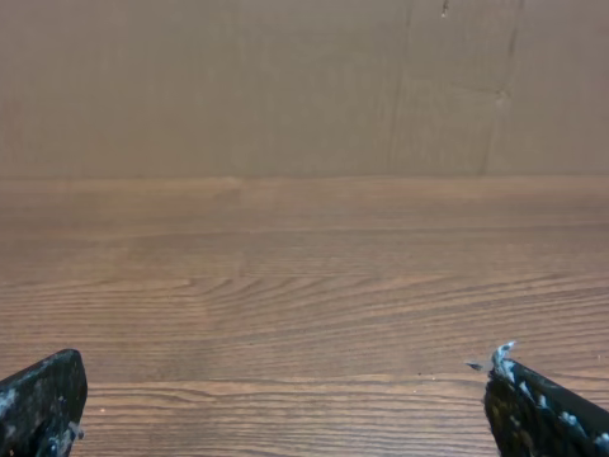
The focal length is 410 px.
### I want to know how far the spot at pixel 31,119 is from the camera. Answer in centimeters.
56.3 cm

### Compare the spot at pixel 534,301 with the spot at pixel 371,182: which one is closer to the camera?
the spot at pixel 534,301

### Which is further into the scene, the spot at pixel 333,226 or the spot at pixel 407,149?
the spot at pixel 407,149

